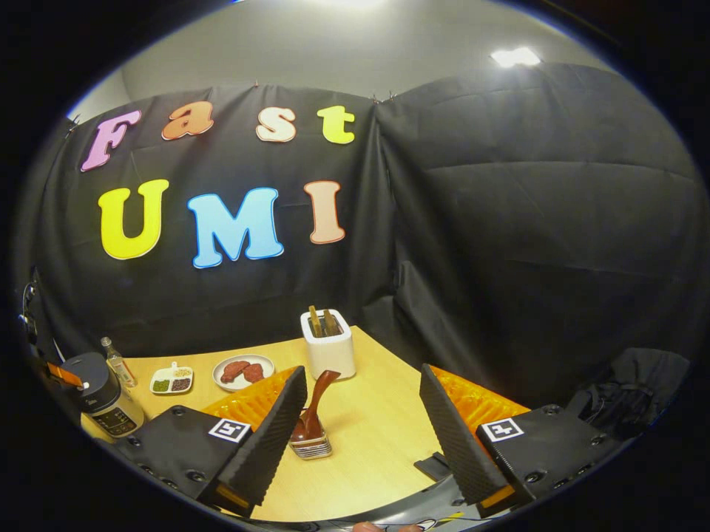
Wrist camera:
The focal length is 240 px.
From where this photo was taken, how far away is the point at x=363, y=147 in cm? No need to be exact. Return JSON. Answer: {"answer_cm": 108}
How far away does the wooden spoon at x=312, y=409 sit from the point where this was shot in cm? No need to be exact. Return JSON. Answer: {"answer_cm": 34}
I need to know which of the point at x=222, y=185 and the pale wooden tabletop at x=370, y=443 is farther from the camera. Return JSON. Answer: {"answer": "point at x=222, y=185"}
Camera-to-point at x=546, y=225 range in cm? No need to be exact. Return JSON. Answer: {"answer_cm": 53}
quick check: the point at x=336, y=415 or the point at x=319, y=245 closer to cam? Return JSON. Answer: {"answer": "point at x=336, y=415"}
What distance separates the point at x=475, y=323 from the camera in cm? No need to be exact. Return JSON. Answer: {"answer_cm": 78}
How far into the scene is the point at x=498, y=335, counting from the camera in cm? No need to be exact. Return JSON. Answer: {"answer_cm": 70}
